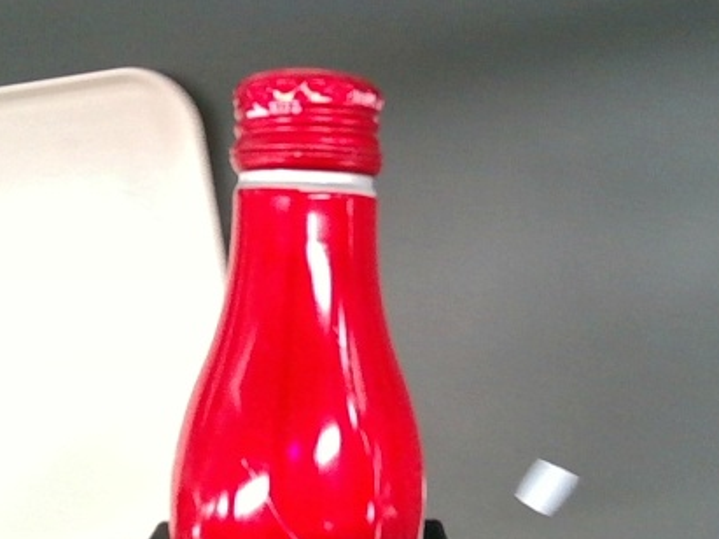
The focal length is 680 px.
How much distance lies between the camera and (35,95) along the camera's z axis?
34.7cm

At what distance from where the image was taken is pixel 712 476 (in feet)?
1.266

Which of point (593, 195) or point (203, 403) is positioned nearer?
point (203, 403)

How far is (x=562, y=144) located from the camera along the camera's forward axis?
0.360 meters

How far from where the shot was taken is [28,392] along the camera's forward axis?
36.5 cm

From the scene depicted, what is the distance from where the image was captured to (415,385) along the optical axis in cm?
37.2

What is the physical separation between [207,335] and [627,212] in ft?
0.769

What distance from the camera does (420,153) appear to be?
0.358 metres

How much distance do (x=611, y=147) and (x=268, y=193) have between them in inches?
11.17

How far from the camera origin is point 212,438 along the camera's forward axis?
0.123 m

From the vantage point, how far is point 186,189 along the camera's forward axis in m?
0.356

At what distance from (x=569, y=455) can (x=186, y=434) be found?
0.305 m

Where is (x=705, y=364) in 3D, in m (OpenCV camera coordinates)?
(0.193, 0.054, 0.378)

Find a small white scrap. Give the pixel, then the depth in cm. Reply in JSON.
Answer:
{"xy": [546, 487], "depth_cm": 38.3}

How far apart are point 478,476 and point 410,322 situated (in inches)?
3.88

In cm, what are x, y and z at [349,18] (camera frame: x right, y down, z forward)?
(-0.6, -12.6, 35.0)

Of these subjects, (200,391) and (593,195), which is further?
(593,195)
